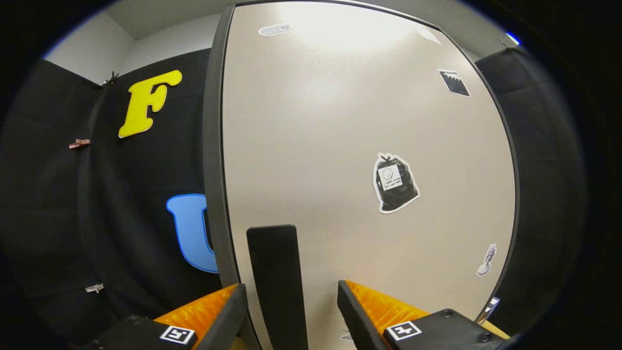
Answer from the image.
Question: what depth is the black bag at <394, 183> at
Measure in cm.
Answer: 15.6 cm.

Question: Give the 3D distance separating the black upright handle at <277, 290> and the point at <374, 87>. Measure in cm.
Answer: 21.2 cm.

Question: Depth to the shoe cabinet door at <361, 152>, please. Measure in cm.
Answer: 15.5 cm.

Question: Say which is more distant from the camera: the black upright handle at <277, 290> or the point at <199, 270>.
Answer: The point at <199, 270>.

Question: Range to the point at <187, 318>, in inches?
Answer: 2.6 in.

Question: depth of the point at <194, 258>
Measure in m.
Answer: 0.520 m.

